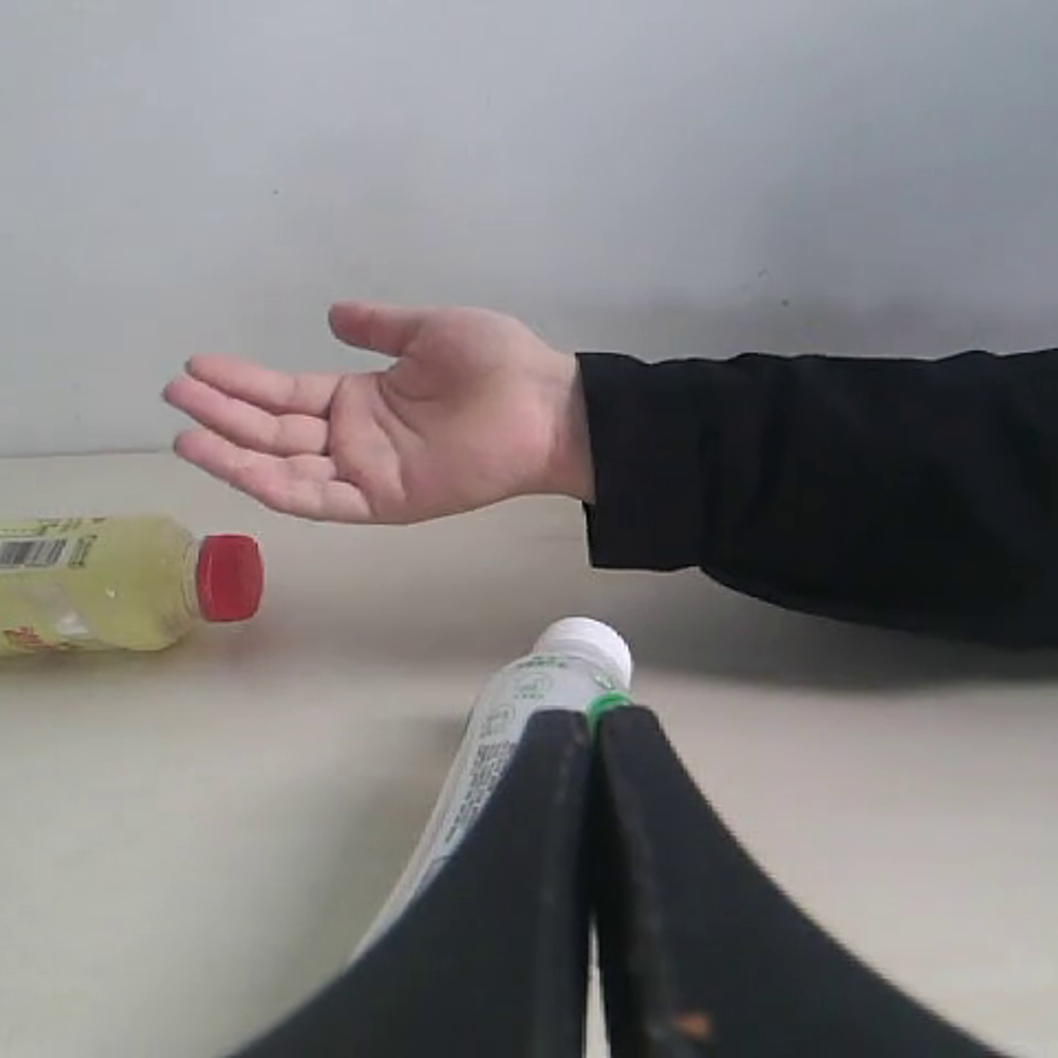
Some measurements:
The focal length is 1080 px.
The real-world width of the red cap is close to 0.031 metres.
Seen from the camera, the red cap lies at a depth of 0.496 metres.
